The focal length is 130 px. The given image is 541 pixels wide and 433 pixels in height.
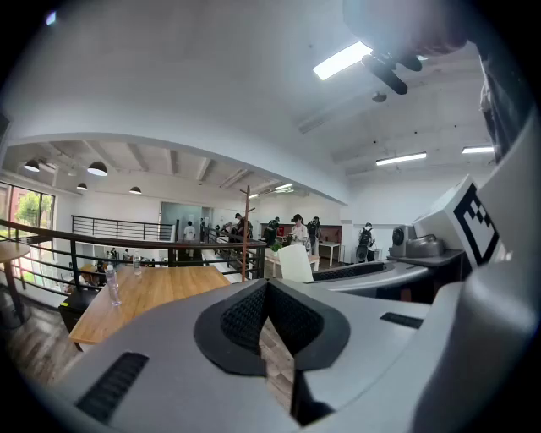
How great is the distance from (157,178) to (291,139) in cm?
579.8

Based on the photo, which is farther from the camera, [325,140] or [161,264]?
[325,140]

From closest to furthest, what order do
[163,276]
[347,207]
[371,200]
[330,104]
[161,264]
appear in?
[163,276], [161,264], [330,104], [371,200], [347,207]

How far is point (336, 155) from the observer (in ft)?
10.71

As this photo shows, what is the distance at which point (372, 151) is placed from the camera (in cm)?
266.2

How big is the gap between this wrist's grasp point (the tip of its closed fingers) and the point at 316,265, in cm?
224.3

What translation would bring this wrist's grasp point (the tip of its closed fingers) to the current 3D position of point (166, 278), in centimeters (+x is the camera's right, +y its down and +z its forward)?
(-84.4, 45.4, 71.4)

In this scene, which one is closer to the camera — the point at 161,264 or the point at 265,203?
the point at 161,264

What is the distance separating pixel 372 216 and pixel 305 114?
3482 millimetres

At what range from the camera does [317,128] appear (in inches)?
92.87

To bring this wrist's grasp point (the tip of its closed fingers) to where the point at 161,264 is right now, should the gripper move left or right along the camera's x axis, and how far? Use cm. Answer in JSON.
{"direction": "left", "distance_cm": 116.8}

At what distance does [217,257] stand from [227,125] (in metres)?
3.54

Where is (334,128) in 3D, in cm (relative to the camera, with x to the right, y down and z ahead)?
(144.6, -194.6, 227.5)

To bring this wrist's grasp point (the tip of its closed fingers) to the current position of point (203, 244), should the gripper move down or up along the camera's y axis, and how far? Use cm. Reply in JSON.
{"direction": "down", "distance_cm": 27.4}

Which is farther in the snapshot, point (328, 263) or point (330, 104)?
point (328, 263)

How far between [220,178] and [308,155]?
4428 millimetres

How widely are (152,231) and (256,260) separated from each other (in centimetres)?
550.6

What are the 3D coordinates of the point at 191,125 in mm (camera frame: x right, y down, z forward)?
(-938, -1123, 1228)

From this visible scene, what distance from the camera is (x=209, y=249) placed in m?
1.43

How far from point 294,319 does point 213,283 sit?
1.07m

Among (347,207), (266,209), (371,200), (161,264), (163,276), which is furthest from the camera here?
(266,209)

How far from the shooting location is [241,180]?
5.54 m

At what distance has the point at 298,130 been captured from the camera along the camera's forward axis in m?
2.43

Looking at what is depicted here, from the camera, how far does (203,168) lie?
455.3 centimetres

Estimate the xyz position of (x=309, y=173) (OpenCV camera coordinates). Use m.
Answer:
(0.879, -0.913, 2.542)

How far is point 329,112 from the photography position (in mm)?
1840

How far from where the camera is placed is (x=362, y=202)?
3.60 meters
